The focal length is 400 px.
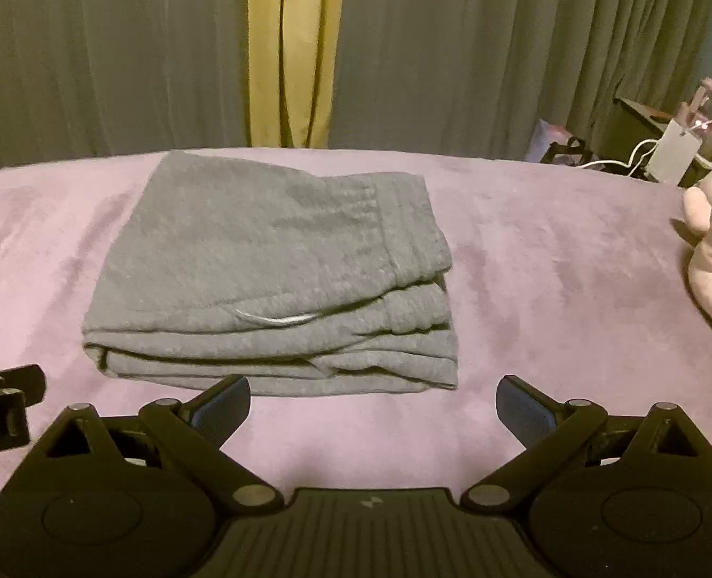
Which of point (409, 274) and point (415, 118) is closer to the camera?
point (409, 274)

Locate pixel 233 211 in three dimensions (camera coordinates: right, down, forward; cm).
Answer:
(-12.9, -8.1, 40.1)

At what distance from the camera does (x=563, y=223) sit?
48.8 centimetres

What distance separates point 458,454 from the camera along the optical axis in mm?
284

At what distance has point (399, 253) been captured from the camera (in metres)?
0.331

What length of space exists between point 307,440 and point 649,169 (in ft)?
3.819

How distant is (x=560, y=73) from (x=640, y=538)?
1.368 meters

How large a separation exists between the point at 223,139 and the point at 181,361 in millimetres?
1086

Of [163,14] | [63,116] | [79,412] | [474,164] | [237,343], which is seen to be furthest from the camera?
[63,116]

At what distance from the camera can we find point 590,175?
1.983ft

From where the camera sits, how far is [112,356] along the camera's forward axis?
30.9 cm

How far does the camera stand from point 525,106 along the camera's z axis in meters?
1.114

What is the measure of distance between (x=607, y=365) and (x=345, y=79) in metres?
1.067

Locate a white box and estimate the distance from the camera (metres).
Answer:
(682, 147), 0.771 metres

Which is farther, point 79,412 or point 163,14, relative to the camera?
point 163,14

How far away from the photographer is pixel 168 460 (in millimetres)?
69

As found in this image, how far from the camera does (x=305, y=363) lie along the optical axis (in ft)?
1.063

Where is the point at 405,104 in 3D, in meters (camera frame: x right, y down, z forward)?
(0.150, -0.573, 1.146)
